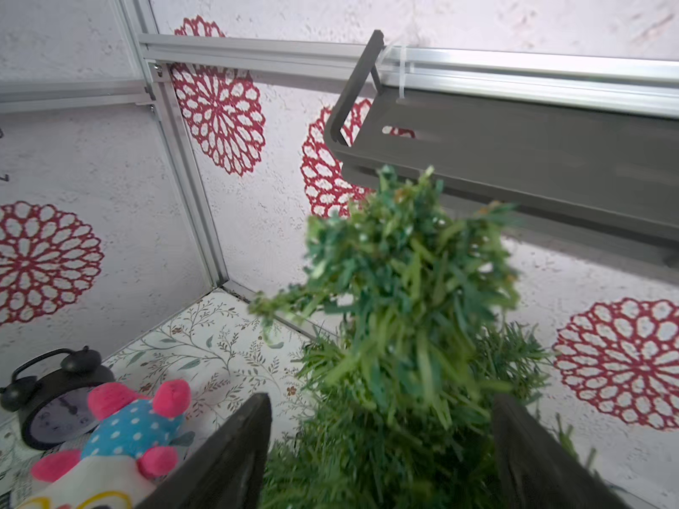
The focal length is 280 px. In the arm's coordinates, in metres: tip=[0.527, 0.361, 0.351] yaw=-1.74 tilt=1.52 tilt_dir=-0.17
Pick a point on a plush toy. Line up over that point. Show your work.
Plush toy: pixel (129, 454)
Where the gripper would land: (382, 485)
Gap right in the image ≈ -0.280 m
Gap up in the image ≈ 0.110 m
Image right, in the arm's axes = (cos(yaw), sin(yaw)) = (cos(-1.74), sin(-1.74)) = (-0.168, -0.986)
Image up, in the arm's axes = (-sin(yaw), cos(yaw)) = (0.986, -0.168)
Move = gap right × image right + gap up × image up = -0.280 × (-0.168, -0.986) + 0.110 × (0.986, -0.168) = (0.155, 0.258) m
New position = tip + move = (0.527, 0.361) + (0.155, 0.258) = (0.682, 0.619) m
Length of the move = √(0.155² + 0.258²) = 0.301 m
Already lined up (within 0.02 m)? 0.301 ≥ 0.02, so no
